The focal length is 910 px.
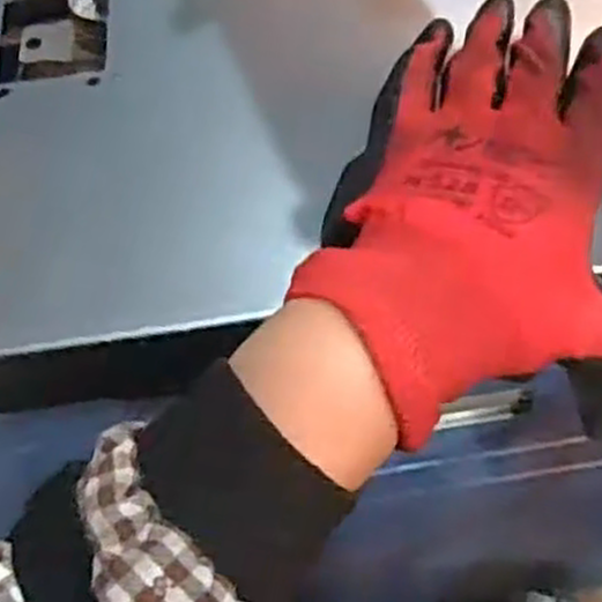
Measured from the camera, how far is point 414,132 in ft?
0.959

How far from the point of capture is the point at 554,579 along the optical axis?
3.098ft

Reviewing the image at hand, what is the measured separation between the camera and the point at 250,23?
372 mm

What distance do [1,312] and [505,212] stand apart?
0.580ft

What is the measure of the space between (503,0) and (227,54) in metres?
0.113

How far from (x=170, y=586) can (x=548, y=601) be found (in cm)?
88.0

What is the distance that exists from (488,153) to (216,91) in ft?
0.410

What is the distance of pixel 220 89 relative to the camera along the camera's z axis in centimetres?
35.5

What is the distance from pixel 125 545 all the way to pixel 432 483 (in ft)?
1.544

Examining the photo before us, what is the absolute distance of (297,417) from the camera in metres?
0.242

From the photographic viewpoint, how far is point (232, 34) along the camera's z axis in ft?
1.209

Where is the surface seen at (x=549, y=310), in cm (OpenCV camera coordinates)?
(7.3, 0.2, 26.6)

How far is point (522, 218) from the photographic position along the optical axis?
262mm

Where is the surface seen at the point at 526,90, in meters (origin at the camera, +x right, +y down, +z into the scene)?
(0.078, -0.072, 0.303)

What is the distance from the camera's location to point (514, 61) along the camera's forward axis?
313mm

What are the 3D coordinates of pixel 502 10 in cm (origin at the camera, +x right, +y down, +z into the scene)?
(7.7, -11.2, 33.5)

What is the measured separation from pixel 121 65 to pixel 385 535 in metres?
0.508

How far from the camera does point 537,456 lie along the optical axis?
64.9 centimetres
